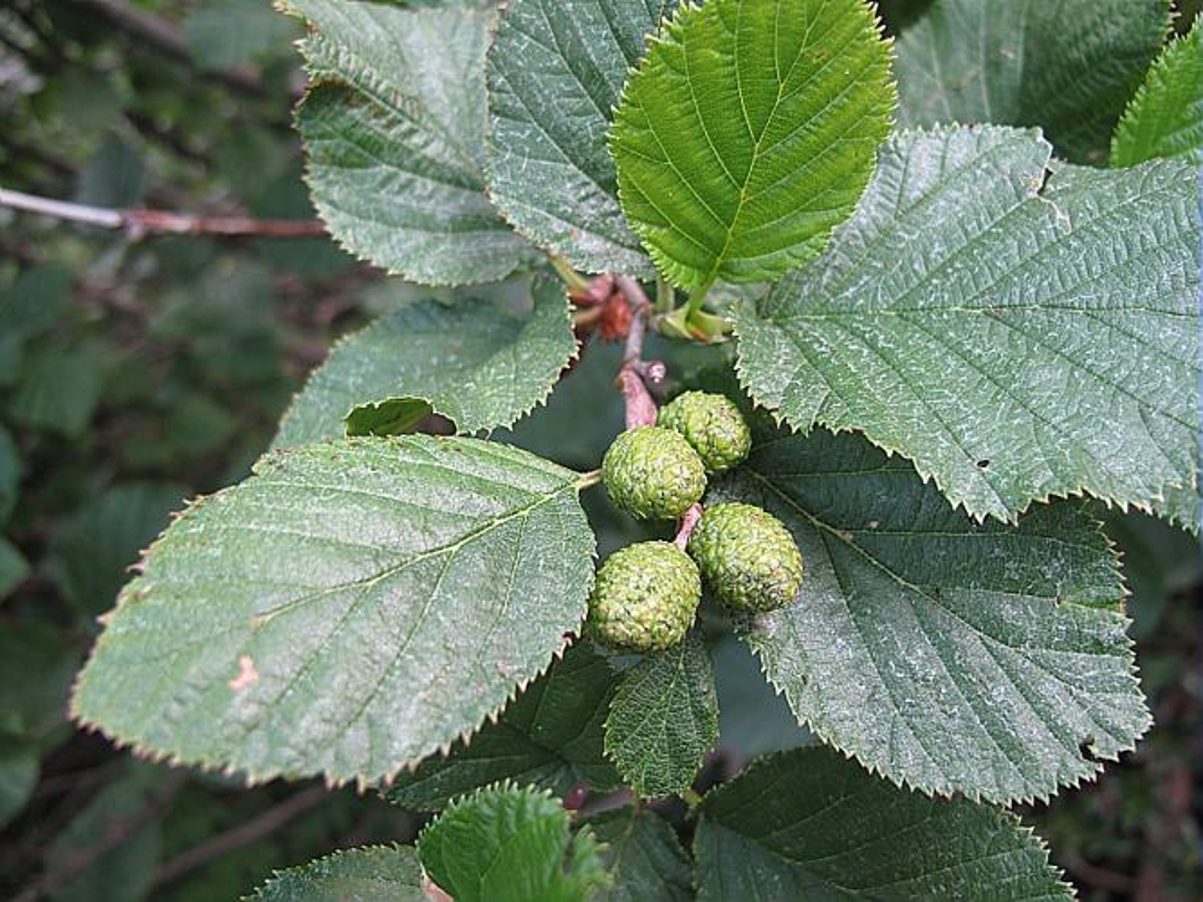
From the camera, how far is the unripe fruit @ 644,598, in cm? 22.3
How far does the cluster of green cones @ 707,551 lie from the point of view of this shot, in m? 0.233
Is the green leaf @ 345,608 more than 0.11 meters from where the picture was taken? yes
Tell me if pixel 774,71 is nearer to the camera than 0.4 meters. yes
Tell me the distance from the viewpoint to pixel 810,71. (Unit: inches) 9.0
